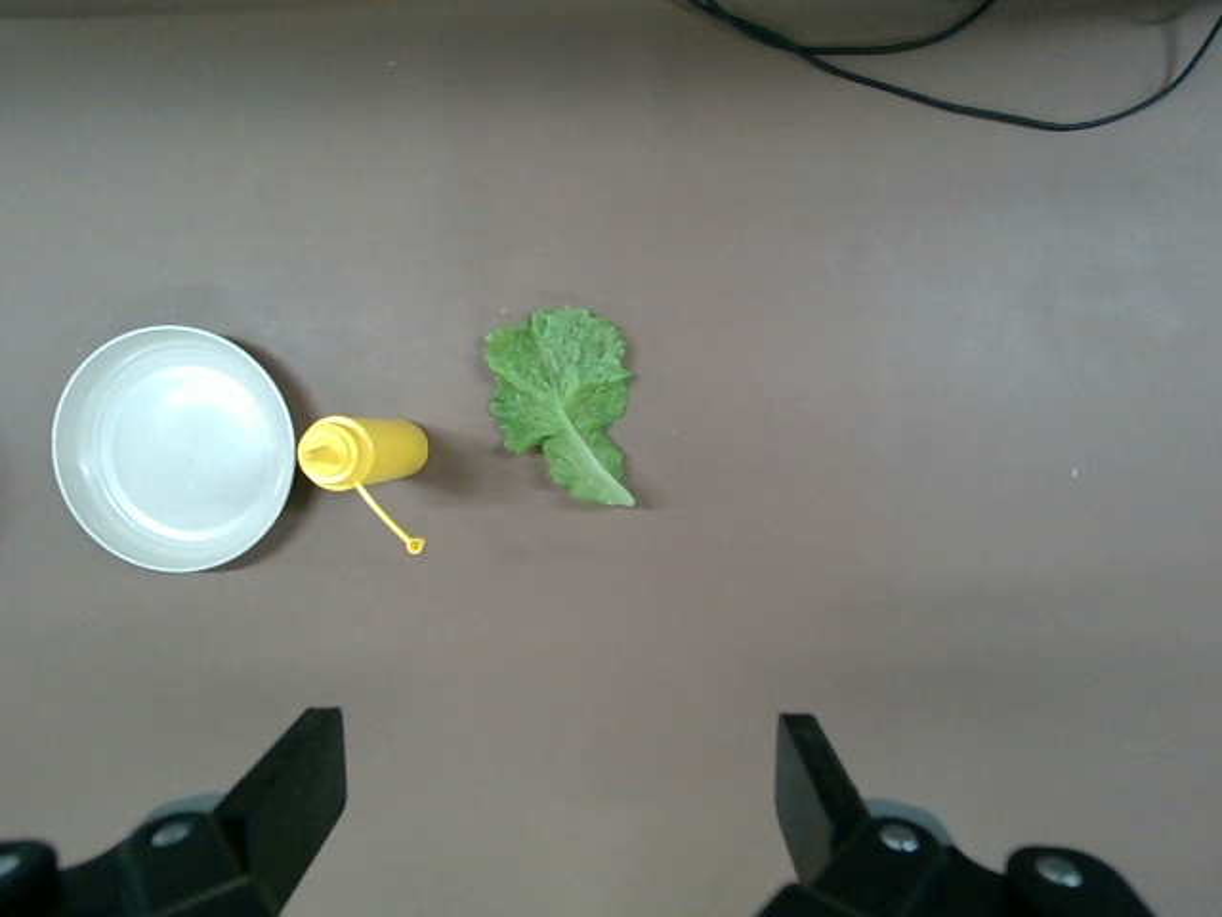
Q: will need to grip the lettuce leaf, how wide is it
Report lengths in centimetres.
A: 10.8 cm
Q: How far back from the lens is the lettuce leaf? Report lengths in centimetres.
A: 57.8 cm
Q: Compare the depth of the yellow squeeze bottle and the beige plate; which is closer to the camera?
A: the yellow squeeze bottle
